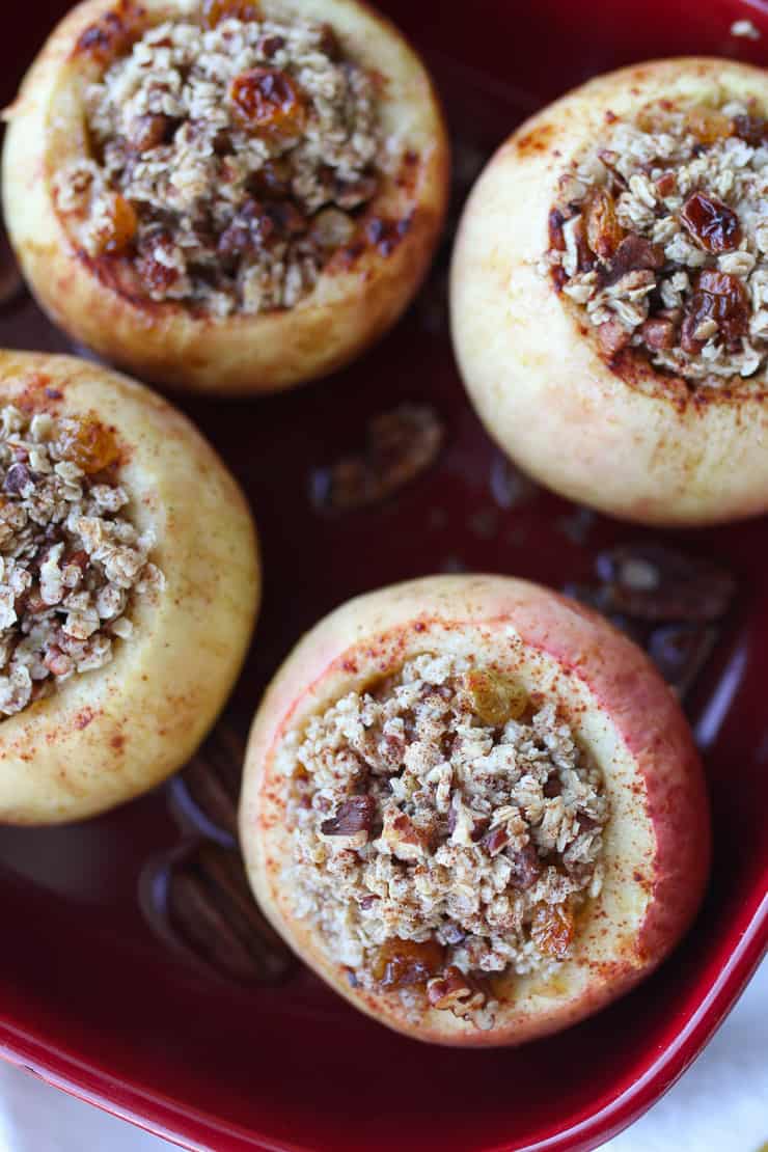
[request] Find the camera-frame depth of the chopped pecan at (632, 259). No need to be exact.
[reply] About 29 cm.
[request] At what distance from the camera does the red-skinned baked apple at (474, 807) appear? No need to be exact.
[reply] Its depth is about 29 cm.
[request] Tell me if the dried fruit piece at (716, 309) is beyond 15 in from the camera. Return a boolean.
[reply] False
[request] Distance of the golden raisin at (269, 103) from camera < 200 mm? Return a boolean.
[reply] False
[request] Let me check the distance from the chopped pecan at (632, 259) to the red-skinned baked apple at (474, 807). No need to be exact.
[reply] About 9 cm, straight-line.
